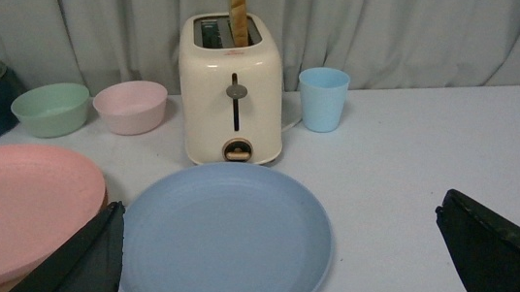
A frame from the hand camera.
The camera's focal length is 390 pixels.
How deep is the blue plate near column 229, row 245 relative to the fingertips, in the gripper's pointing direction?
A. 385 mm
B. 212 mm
B. 212 mm
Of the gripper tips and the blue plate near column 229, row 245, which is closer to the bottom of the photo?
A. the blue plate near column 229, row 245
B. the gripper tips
A. the blue plate near column 229, row 245
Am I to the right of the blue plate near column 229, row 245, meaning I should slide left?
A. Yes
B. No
A. Yes
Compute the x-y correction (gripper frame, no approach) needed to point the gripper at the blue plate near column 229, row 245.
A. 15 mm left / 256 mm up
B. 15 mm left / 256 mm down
B. 15 mm left / 256 mm down
